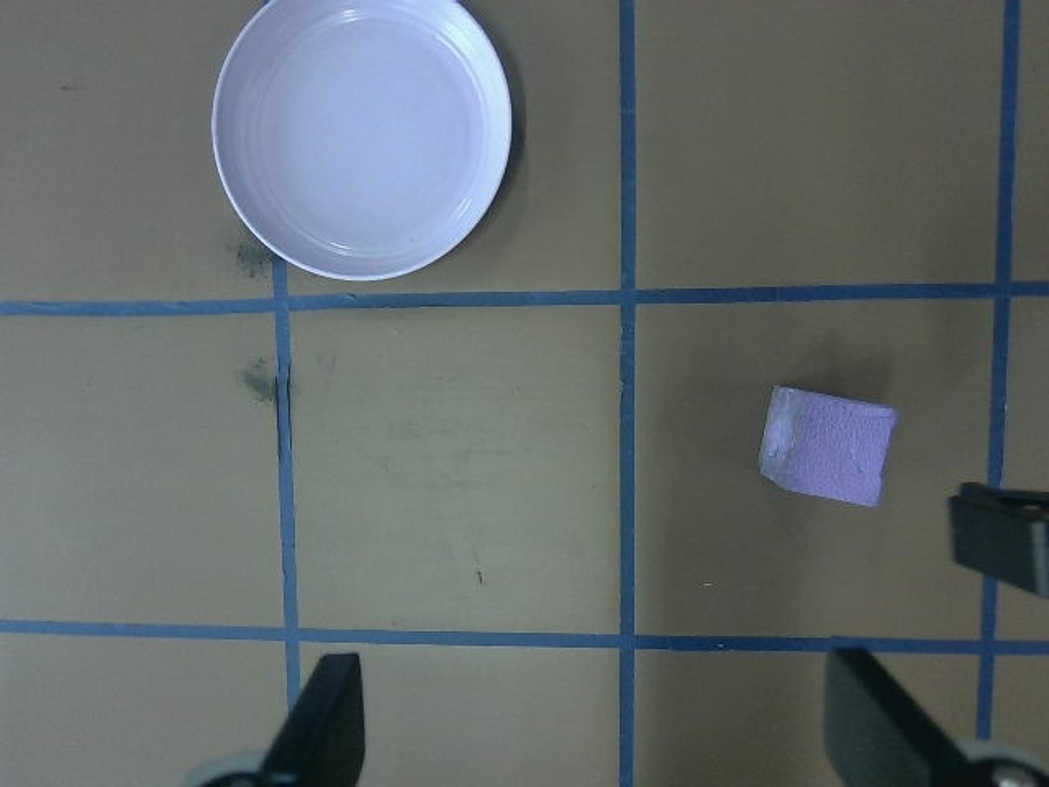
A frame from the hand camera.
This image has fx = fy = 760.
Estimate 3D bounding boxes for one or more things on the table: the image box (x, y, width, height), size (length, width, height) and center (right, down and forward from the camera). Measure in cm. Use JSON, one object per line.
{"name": "purple foam cube", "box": [761, 387, 136, 120], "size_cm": [6.2, 5.8, 6.4], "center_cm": [18.3, 2.9, 47.0]}

